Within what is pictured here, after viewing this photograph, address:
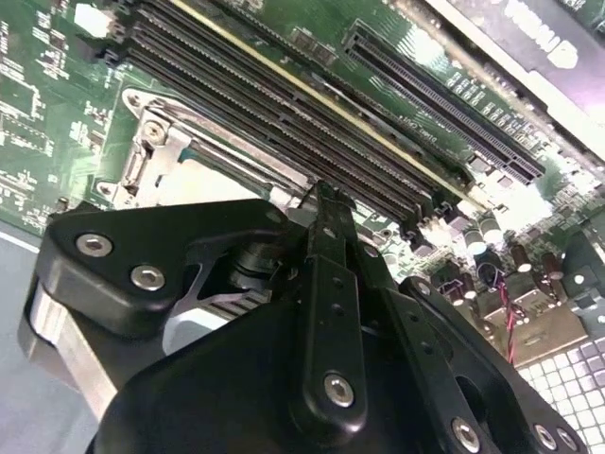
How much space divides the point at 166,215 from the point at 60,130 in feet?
0.38

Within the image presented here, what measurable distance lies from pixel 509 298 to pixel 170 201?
17.0 centimetres

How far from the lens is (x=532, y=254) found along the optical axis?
17.9cm

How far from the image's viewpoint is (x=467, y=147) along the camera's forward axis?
0.15 meters

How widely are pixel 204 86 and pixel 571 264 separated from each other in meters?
0.18

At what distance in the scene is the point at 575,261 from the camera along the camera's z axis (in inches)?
6.77

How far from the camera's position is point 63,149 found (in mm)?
172

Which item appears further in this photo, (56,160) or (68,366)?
(56,160)

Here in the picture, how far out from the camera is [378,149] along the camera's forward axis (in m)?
0.15

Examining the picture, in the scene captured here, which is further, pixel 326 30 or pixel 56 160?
pixel 56 160

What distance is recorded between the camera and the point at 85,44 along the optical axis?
12.0 cm

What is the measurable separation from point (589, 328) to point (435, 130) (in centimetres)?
11.0

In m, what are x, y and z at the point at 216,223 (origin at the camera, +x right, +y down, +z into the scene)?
(-0.021, 0.000, 0.094)

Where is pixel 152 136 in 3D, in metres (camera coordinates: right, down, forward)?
(-0.061, -0.037, 0.154)

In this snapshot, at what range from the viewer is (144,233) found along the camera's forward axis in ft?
0.26

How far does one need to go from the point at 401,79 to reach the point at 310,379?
10.1cm

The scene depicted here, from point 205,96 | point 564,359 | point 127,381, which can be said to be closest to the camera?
point 127,381

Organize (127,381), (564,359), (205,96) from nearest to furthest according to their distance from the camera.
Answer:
(127,381) → (205,96) → (564,359)

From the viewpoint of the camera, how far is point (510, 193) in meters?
0.16

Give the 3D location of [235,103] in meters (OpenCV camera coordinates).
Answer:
(-0.025, -0.047, 0.145)

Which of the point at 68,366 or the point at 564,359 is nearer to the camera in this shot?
the point at 68,366

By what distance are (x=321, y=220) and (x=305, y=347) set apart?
6.0cm

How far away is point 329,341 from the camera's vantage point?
0.235 feet
